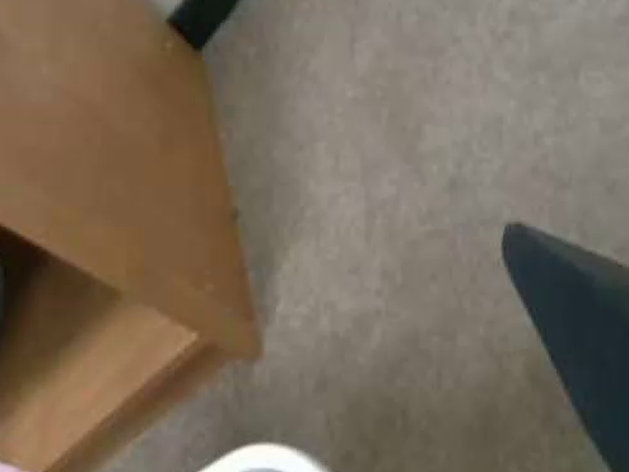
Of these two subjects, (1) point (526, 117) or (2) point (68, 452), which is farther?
(2) point (68, 452)

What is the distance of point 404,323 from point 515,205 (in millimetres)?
105

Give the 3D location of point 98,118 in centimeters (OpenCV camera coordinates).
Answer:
(-18.2, -7.4, 50.2)

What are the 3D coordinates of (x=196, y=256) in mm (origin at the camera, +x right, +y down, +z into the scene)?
(-105, 14, 545)

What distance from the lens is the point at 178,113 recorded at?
0.633 metres

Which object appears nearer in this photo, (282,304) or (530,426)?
(530,426)

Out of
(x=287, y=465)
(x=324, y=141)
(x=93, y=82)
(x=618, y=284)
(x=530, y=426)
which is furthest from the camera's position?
(x=324, y=141)

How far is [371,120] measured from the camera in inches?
22.81

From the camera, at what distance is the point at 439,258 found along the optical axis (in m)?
0.507

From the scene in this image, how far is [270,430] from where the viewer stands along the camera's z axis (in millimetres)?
545

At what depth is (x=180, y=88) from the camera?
661 millimetres

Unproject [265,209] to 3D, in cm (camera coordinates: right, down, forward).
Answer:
(-5.0, -2.0, 61.9)

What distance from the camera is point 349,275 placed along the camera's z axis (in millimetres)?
547

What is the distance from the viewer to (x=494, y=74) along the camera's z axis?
52.3 cm

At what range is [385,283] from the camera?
526mm

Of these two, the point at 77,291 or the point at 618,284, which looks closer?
the point at 618,284

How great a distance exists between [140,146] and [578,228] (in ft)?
1.138

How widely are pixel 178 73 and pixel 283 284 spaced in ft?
0.755

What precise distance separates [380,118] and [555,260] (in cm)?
46.6

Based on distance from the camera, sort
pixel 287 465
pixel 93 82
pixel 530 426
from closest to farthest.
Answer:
1. pixel 287 465
2. pixel 530 426
3. pixel 93 82

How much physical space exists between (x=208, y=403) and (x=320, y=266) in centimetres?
14.7

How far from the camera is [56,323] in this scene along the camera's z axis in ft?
2.102

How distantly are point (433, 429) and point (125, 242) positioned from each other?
250mm
